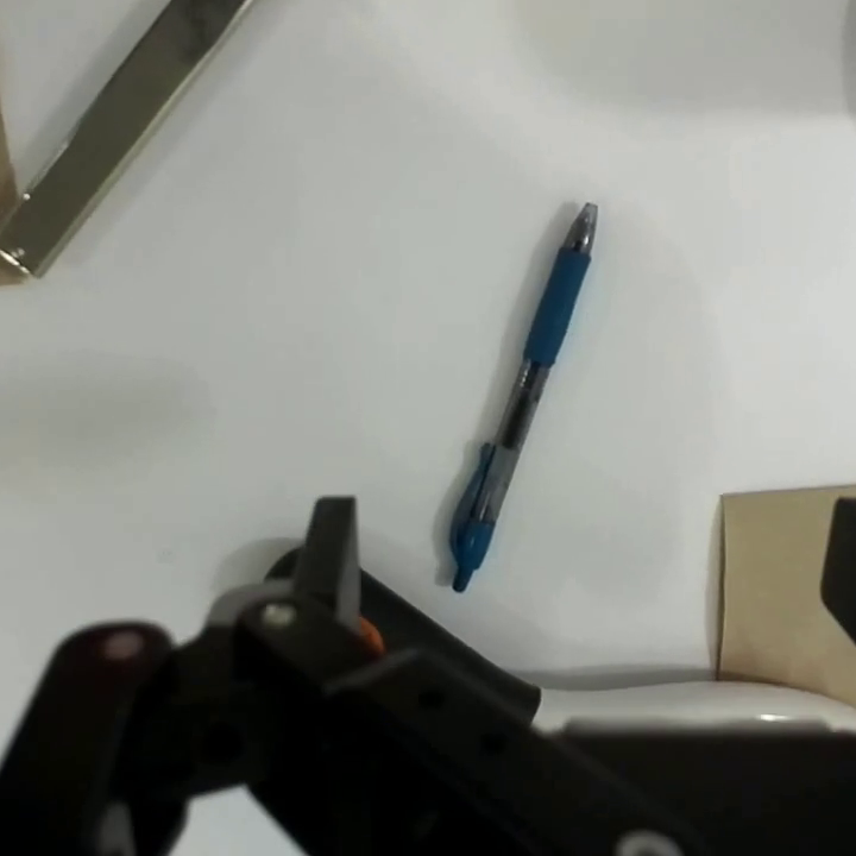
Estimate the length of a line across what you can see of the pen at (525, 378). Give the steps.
True span: about 14.3 cm
Edge pixels: (451, 584), (589, 204)
Span in pixels = sqrt((589 - 451)^2 + (584 - 204)^2) = 404 px
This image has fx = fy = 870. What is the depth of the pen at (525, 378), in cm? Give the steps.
Distance = focal length * true span / span in pixels = 870 * 14.3 / 404 = 30.8 cm
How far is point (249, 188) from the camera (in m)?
0.28
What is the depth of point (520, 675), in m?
0.34
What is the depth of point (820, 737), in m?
0.10
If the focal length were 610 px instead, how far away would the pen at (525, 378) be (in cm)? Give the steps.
Distance = focal length * true span / span in pixels = 610 * 14.3 / 404 = 21.6 cm
